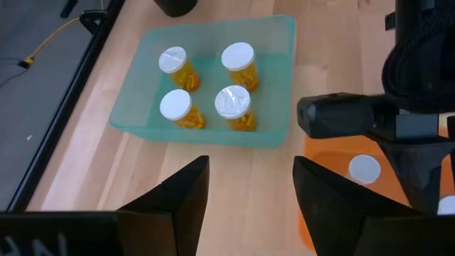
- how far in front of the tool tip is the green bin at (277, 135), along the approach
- Approximately 15.0 cm.
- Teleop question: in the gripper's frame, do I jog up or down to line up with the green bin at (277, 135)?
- Move down.
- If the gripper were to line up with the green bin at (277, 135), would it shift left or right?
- Going by the photo, right.
